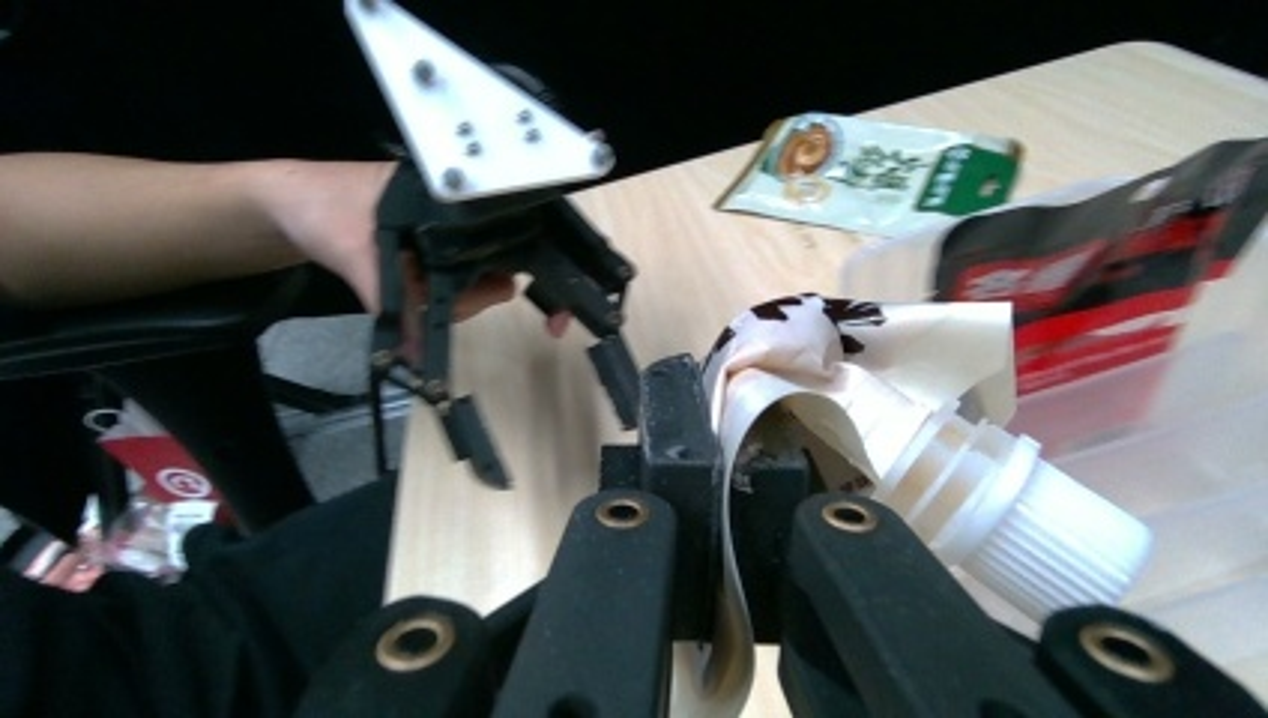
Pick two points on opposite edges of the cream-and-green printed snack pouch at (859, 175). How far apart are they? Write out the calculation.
Physical size ~ 16.8 cm
Opposite edges: (754, 161), (1009, 196)
Apparent size = sqrt((1009 - 754)**2 + (196 - 161)**2) = 257 px
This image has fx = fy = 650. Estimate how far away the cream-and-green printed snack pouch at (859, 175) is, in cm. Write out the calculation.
Depth = focal length * physical size / apparent size = 650 * 16.8 / 257 = 42.5 cm
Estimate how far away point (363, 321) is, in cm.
153.1
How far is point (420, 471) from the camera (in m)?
0.34
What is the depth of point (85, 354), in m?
0.38
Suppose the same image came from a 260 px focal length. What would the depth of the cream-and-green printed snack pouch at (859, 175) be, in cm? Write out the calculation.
Depth = focal length * physical size / apparent size = 260 * 16.8 / 257 = 17.0 cm
